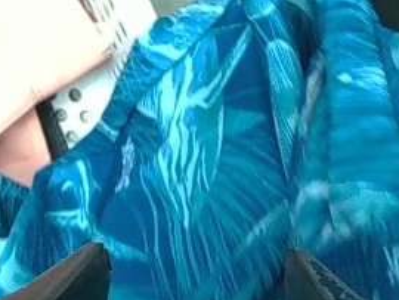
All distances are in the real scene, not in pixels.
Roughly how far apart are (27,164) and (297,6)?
143 mm

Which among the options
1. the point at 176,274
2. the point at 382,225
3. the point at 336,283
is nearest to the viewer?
the point at 336,283

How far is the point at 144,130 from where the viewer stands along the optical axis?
22.0 centimetres

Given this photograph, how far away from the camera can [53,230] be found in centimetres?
23.3

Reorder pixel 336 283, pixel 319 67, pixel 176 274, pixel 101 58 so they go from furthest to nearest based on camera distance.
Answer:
1. pixel 101 58
2. pixel 176 274
3. pixel 319 67
4. pixel 336 283

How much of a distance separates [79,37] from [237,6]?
89 millimetres

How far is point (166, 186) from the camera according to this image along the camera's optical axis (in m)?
0.208

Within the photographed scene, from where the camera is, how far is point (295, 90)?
0.626 feet

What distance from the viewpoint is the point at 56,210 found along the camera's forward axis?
9.31 inches

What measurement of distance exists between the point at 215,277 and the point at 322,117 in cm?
6.7

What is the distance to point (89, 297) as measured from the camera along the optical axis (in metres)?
0.125

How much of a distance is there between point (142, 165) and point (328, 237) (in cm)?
7.7

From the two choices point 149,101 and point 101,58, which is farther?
point 101,58

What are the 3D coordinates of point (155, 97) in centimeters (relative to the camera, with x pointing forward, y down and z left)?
(21.0, -1.8, 1.5)

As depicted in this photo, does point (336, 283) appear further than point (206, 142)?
No

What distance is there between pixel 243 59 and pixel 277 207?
0.173ft

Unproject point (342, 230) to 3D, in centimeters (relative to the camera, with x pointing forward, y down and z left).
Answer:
(16.3, 2.3, -4.1)

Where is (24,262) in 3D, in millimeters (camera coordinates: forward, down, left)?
(206, 40, 62)

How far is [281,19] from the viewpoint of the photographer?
0.612ft

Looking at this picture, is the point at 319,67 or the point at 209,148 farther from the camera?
the point at 209,148

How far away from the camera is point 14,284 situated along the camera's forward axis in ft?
0.657

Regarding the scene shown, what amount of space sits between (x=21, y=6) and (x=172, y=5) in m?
0.083

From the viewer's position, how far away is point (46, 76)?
260 millimetres
